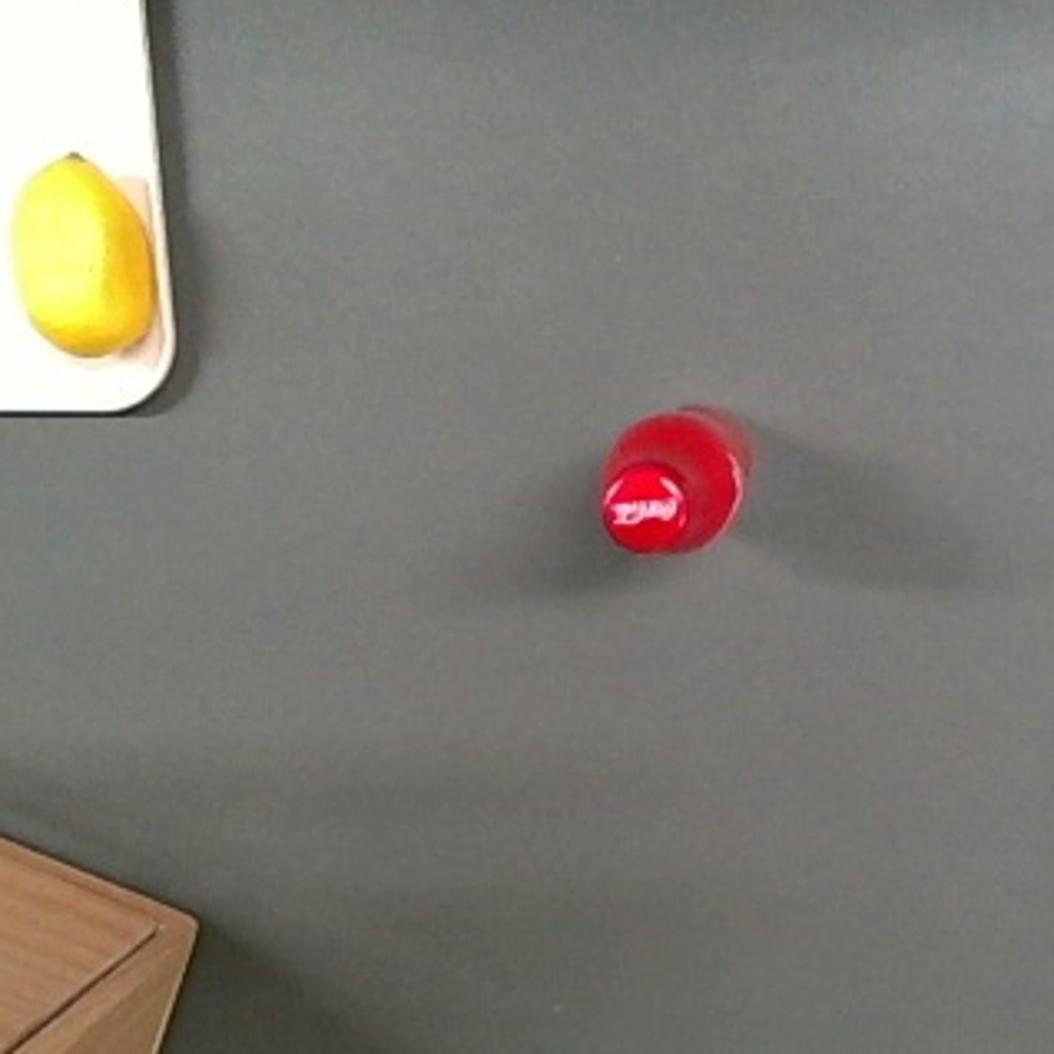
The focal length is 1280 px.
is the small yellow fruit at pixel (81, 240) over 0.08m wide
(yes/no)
no
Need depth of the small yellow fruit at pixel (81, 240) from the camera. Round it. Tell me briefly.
Measured from the camera, the small yellow fruit at pixel (81, 240) is 0.53m away.
